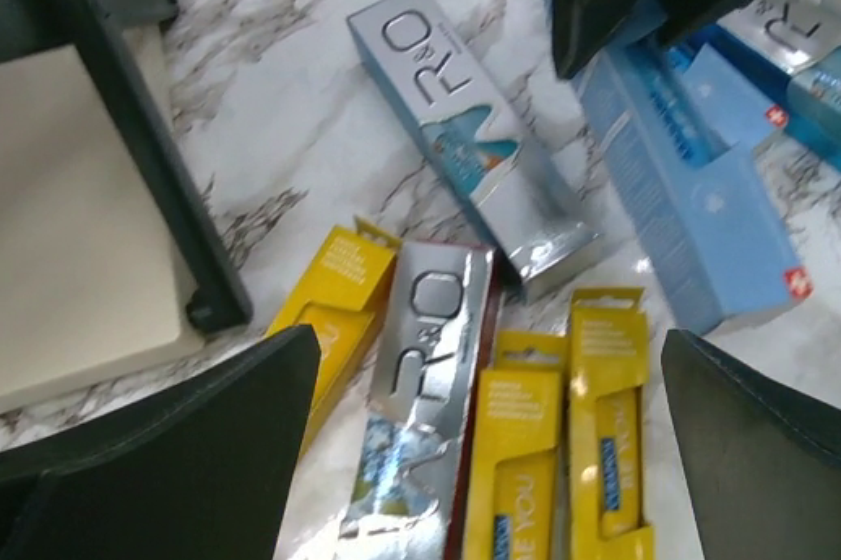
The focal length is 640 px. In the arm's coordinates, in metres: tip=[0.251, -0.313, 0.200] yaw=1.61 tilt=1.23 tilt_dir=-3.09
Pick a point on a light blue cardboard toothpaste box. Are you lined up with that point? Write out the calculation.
Light blue cardboard toothpaste box: at (692, 193)
Spot straight below the gripper: (505, 424)
Offset right in the picture ≈ 0.069 m
Offset up in the picture ≈ 0.068 m
Picture right, in the arm's axes = (cos(yaw), sin(yaw)) = (cos(1.61), sin(1.61)) = (-0.039, 0.999)
Picture up, in the arm's axes = (-sin(yaw), cos(yaw)) = (-0.999, -0.039)
Move = offset right * picture right + offset up * picture up = 0.069 * (-0.039, 0.999) + 0.068 * (-0.999, -0.039) = (-0.071, 0.066) m
Target = tip + move = (0.251, -0.313) + (-0.071, 0.066) = (0.180, -0.247) m
Length of the move = sqrt((-0.071)^2 + 0.066^2) = 0.097 m
Lined up (within 0.02 m)? 0.097 >= 0.02, so no
